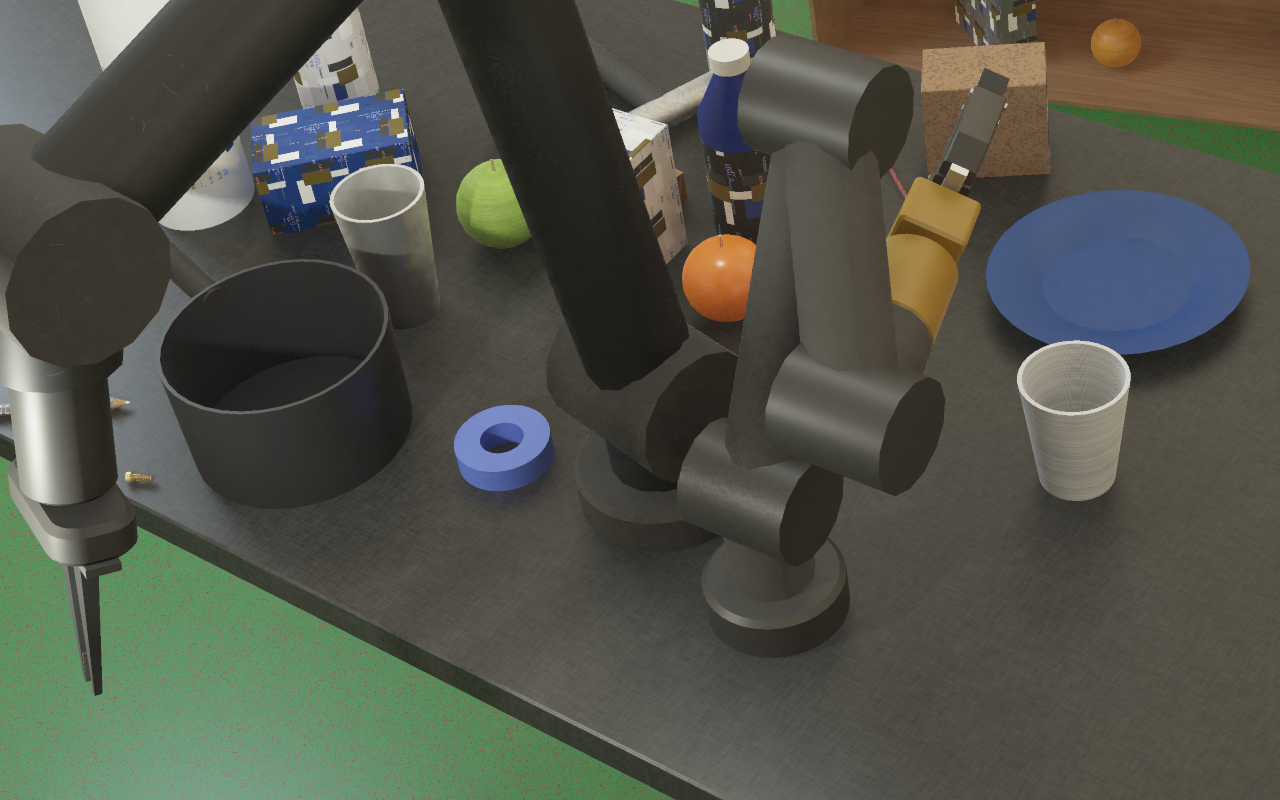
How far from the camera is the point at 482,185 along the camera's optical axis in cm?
188.5

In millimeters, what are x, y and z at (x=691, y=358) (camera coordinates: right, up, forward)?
(33, 27, 1564)

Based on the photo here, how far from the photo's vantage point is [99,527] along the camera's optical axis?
131.3cm

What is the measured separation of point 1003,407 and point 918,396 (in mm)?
338

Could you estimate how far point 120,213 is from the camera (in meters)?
1.240

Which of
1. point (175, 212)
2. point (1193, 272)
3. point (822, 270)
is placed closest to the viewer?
point (822, 270)

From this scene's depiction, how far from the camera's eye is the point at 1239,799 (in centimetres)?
142.4

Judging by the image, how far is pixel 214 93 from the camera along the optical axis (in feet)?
4.123

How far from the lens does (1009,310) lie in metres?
1.756

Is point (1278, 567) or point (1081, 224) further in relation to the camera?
point (1081, 224)

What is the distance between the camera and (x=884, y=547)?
1619 mm

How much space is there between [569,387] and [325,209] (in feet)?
1.448

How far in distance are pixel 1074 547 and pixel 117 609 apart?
1.625m

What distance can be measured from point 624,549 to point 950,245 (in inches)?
13.06

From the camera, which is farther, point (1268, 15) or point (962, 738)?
point (1268, 15)

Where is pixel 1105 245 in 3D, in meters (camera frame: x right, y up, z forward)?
(0.349, 0.116, 1.813)

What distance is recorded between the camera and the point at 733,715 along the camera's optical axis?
1.529 meters

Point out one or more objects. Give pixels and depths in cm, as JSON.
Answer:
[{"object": "box", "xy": [326, 154], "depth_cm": 194.5}]
